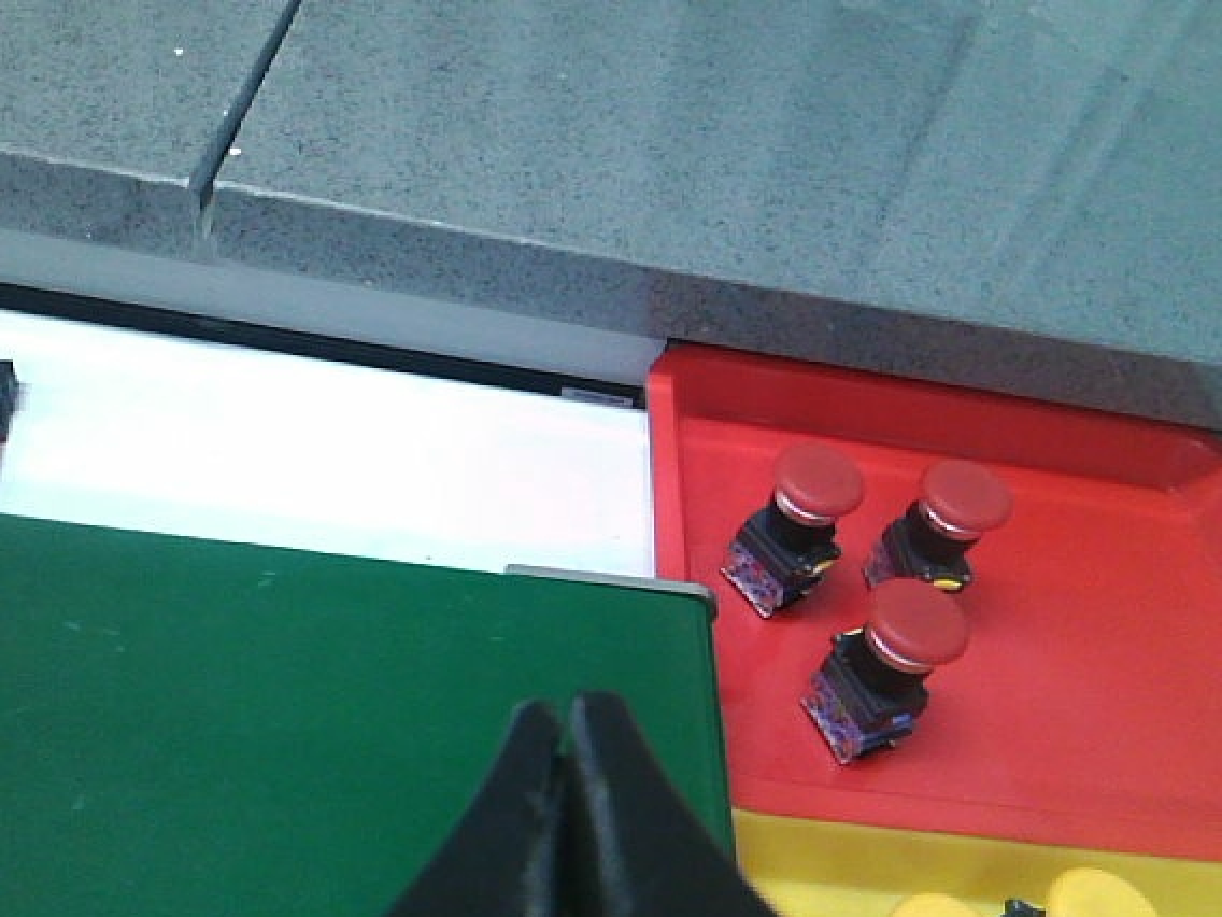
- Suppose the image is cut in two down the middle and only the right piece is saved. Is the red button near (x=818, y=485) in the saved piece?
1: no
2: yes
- 2
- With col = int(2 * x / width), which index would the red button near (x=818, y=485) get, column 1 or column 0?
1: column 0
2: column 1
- 2
